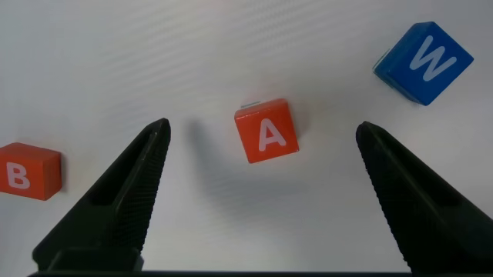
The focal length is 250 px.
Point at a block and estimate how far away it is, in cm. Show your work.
Position in the image: (266, 131)
Opposite edges: (240, 137), (293, 123)
Apparent span = √((293 − 240)² + (137 − 123)²) = 55 px
Real span ≈ 2.9 cm
Distance from the camera = focal length × real span / apparent span = 250 × 2.9 / 55 = 13.2 cm
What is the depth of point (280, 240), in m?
0.18
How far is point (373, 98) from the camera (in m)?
0.14
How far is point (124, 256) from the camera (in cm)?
6.1
